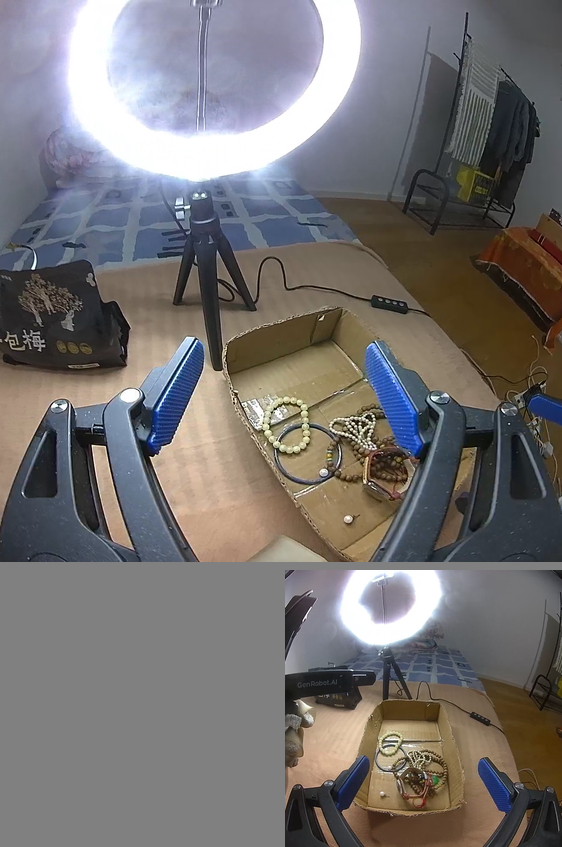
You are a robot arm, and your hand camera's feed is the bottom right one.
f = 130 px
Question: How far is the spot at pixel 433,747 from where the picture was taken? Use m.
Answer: Maybe 0.298m.

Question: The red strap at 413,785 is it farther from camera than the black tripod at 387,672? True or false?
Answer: false

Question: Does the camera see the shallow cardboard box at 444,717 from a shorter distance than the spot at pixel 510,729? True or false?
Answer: true

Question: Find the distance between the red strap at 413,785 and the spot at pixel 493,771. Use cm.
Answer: Straight line: 17.7cm.

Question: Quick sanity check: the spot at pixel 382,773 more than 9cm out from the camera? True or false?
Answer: true

